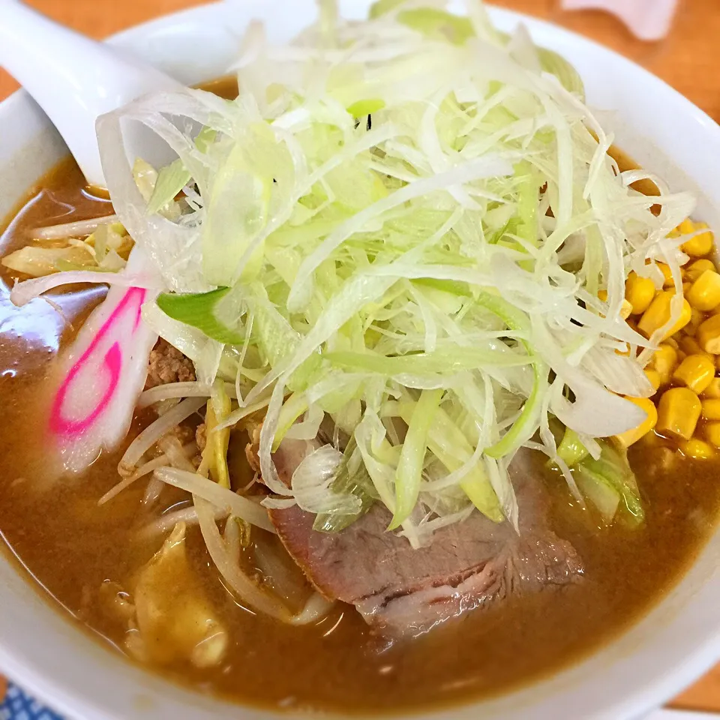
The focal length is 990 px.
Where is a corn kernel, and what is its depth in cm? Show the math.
Location: (663, 315)
Edge pixels: (637, 328), (688, 303)
Span in the image = sqrt((688 - 637)^2 + (328 - 303)^2) = 57 px
Actual span ≈ 1.4 cm
Distance from the camera = focal length * actual span / span in the image = 990 * 1.4 / 57 = 24.3 cm
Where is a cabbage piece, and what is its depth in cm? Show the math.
Location: (348, 486)
Edge pixels: (334, 532), (354, 438)
Span in the image = sqrt((354 - 334)^2 + (532 - 438)^2) = 96 px
Actual span ≈ 2.0 cm
Distance from the camera = focal length * actual span / span in the image = 990 * 2.0 / 96 = 20.6 cm
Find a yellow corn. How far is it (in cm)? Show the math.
Location: (679, 413)
Edge pixels: (673, 437), (683, 388)
Span in the image = sqrt((683 - 673)^2 + (437 - 388)^2) = 50 px
Actual span ≈ 1.2 cm
Distance from the camera = focal length * actual span / span in the image = 990 * 1.2 / 50 = 23.8 cm
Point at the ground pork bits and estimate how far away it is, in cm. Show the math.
Location: (168, 366)
Edge pixels: (150, 363), (194, 370)
Span in the image = sqrt((194 - 150)^2 + (370 - 363)^2) = 45 px
Actual span ≈ 1.0 cm
Distance from the camera = focal length * actual span / span in the image = 990 * 1.0 / 45 = 22.0 cm
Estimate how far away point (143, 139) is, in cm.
25.8
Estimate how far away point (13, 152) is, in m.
0.267
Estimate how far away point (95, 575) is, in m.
0.212
